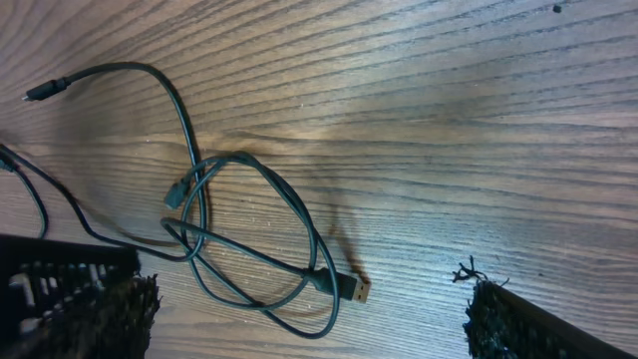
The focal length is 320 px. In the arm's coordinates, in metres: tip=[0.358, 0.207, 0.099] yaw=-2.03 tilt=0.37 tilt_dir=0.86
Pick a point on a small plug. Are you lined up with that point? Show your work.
Small plug: at (180, 187)
Where the gripper would land: (381, 181)
Gap right in the picture ≈ -0.149 m
Gap up in the picture ≈ -0.024 m
Picture right, in the arm's axes = (cos(yaw), sin(yaw)) = (cos(-2.03), sin(-2.03)) = (-0.443, -0.896)
Picture up, in the arm's axes = (-sin(yaw), cos(yaw)) = (0.896, -0.443)
Move = gap right × picture right + gap up × picture up = -0.149 × (-0.443, -0.896) + (-0.024) × (0.896, -0.443) = (0.045, 0.144) m
Goal = tip + move = (0.358, 0.207) + (0.045, 0.144) = (0.403, 0.351) m
Distance to move = √(0.045² + 0.144²) = 0.151 m
Lined up (within 0.02 m)? 0.151 ≥ 0.02, so no
